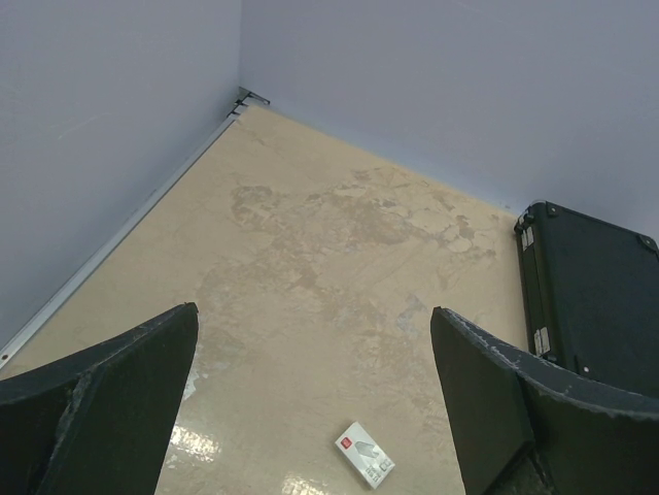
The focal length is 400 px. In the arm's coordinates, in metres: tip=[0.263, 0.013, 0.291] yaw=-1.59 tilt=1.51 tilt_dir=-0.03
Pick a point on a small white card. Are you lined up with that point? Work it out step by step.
Small white card: at (365, 454)
Where the gripper would land if lowered straight down: (257, 463)
Error right in the picture ≈ 0.097 m
Error up in the picture ≈ 0.009 m
Picture right, in the arm's axes = (cos(yaw), sin(yaw)) = (cos(-1.59), sin(-1.59)) = (-0.019, -1.000)
Picture up, in the arm's axes = (-sin(yaw), cos(yaw)) = (1.000, -0.019)
Move = error right · picture right + error up · picture up = 0.097 · (-0.019, -1.000) + 0.009 · (1.000, -0.019) = (0.007, -0.097) m
Goal = tip + move = (0.263, 0.013) + (0.007, -0.097) = (0.270, -0.084) m
Length of the move = √(0.007² + (-0.097)²) = 0.097 m
Lined up (within 0.02 m)? 0.097 ≥ 0.02, so no
